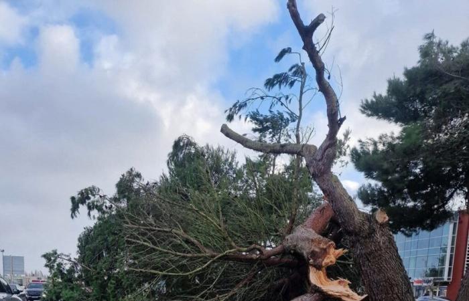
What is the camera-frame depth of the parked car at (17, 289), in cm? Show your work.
Edges: (9, 285), (24, 293)
True size parallel to the image plane: about 34.5 cm
Apparent size = sqrt((24 - 9)^2 + (293 - 285)^2) = 17 px
Focal length: about 480 px
Distance = focal length * true size / apparent size = 480 * 34.5 / 17 = 974.1 cm
